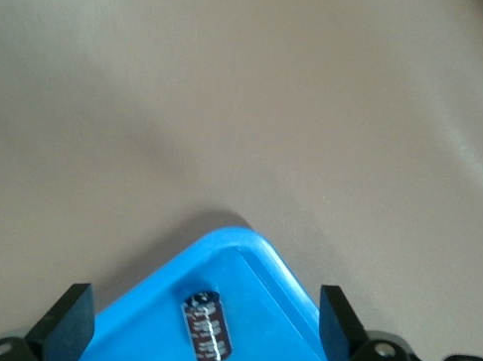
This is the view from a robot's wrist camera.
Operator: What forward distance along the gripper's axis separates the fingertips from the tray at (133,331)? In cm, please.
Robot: Approx. 12.6 cm
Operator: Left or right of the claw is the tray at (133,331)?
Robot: Left
